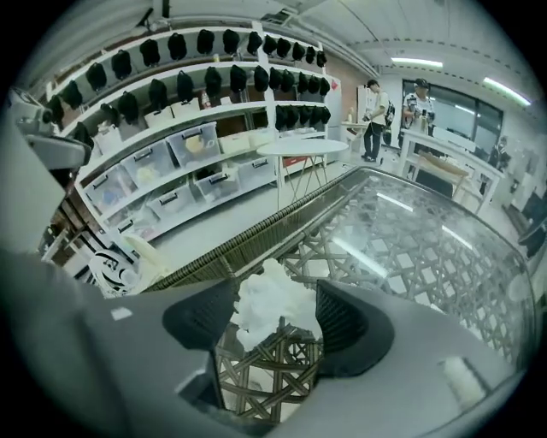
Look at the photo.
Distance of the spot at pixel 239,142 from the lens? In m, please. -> Approximately 1.028 meters.
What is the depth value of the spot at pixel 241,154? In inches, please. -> Estimated at 48.3 inches.
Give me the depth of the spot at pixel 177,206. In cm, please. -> It's roughly 104.8 centimeters from the lens.
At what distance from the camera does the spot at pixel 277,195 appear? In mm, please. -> Roughly 1534 millimeters from the viewpoint.
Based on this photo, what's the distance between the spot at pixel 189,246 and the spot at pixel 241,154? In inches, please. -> roughly 41.4 inches
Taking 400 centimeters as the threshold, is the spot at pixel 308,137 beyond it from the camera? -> No.
